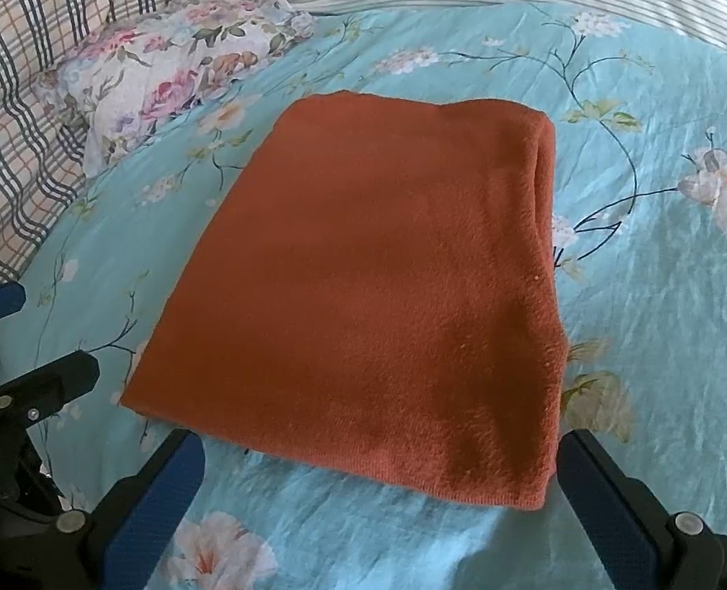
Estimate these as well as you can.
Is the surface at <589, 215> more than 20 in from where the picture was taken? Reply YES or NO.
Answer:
NO.
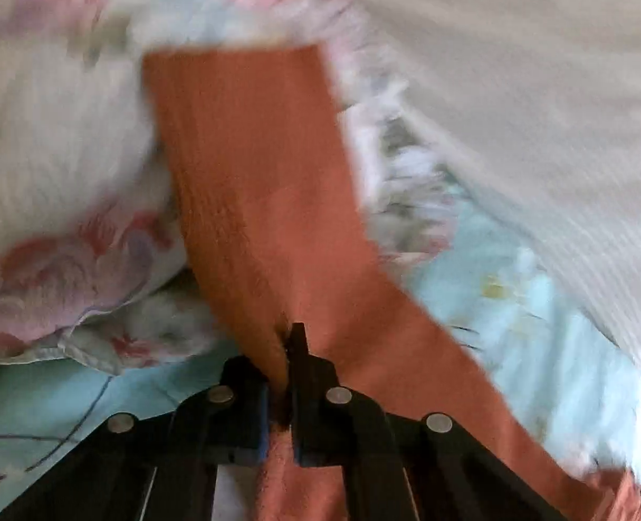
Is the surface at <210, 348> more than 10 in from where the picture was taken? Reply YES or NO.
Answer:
NO.
